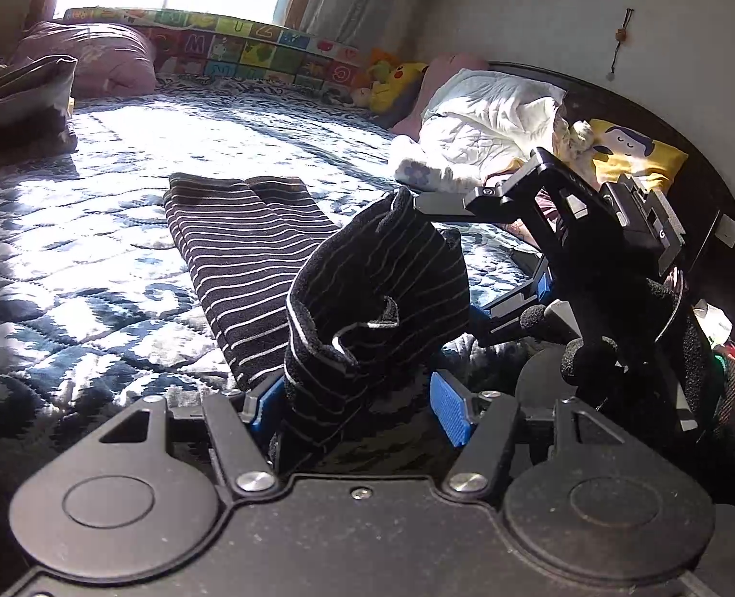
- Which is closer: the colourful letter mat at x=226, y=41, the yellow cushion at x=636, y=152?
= yellow cushion
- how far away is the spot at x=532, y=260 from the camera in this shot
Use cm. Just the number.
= 56.0
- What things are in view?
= Grippers, striped cloth, bed, pillows, plush toys, colourful panel, wall hanging.
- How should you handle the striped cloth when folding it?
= Grip its edge gently and fold slowly.
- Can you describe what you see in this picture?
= A striped dark garment is being held by grippers over a sunlit bed with a blue-and-white quilted cover, with pillows and soft toys in the background.
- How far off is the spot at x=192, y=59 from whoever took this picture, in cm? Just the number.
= 138.7
